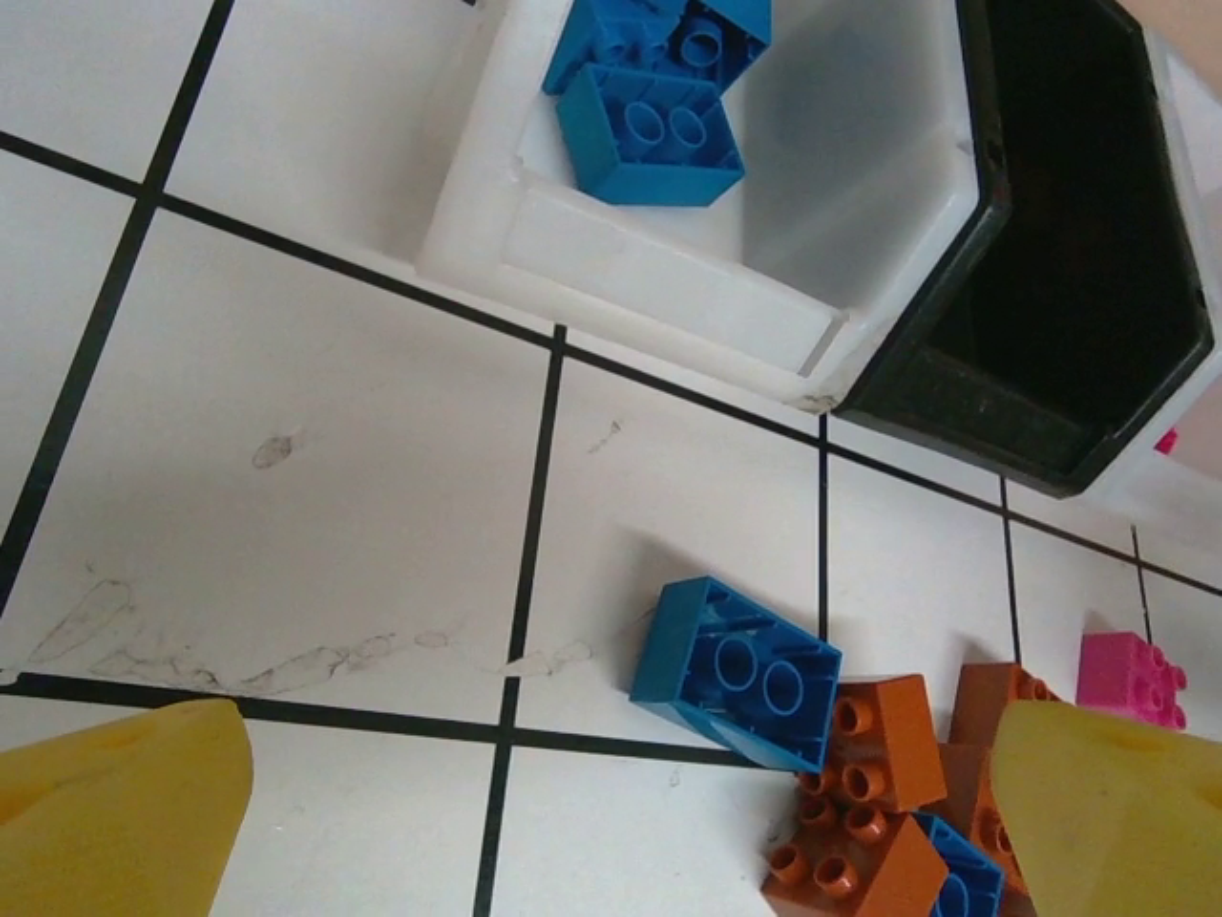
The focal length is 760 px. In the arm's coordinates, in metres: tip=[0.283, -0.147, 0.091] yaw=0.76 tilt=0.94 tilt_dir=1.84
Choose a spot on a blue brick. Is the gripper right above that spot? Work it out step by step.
Blue brick: at (974, 887)
Where the gripper would land: (404, 729)
Error right in the picture ≈ 0.156 m
Error up in the picture ≈ -0.042 m
Picture right, in the arm's axes = (cos(yaw), sin(yaw)) = (cos(0.76), sin(0.76)) = (0.725, 0.689)
Picture up, in the arm's axes = (-sin(yaw), cos(yaw)) = (-0.689, 0.725)
Move = error right × picture right + error up × picture up = 0.156 × (0.725, 0.689) + (-0.042) × (-0.689, 0.725) = (0.142, 0.077) m
Goal = tip + move = (0.283, -0.147) + (0.142, 0.077) = (0.425, -0.070) m
Distance to move = √(0.142² + 0.077²) = 0.162 m
Lined up (within 0.02 m)? 0.162 ≥ 0.02, so no
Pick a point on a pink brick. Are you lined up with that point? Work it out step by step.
Pink brick: at (1127, 677)
Where the gripper would land: (404, 729)
Error right in the picture ≈ 0.265 m
Error up in the picture ≈ 0.016 m
Picture right, in the arm's axes = (cos(yaw), sin(yaw)) = (cos(0.76), sin(0.76)) = (0.725, 0.689)
Picture up, in the arm's axes = (-sin(yaw), cos(yaw)) = (-0.689, 0.725)
Move = error right × picture right + error up × picture up = 0.265 × (0.725, 0.689) + 0.016 × (-0.689, 0.725) = (0.181, 0.194) m
Goal = tip + move = (0.283, -0.147) + (0.181, 0.194) = (0.464, 0.047) m
Distance to move = √(0.181² + 0.194²) = 0.265 m
Lined up (within 0.02 m)? 0.265 ≥ 0.02, so no
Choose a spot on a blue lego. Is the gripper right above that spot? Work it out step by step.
Blue lego: at (728, 669)
Where the gripper would land: (404, 729)
Error right in the picture ≈ 0.074 m
Error up in the picture ≈ 0.014 m
Picture right, in the arm's axes = (cos(yaw), sin(yaw)) = (cos(0.76), sin(0.76)) = (0.725, 0.689)
Picture up, in the arm's axes = (-sin(yaw), cos(yaw)) = (-0.689, 0.725)
Move = error right × picture right + error up × picture up = 0.074 × (0.725, 0.689) + 0.014 × (-0.689, 0.725) = (0.044, 0.061) m
Goal = tip + move = (0.283, -0.147) + (0.044, 0.061) = (0.327, -0.086) m
Distance to move = √(0.044² + 0.061²) = 0.075 m
Lined up (within 0.02 m)? 0.075 ≥ 0.02, so no
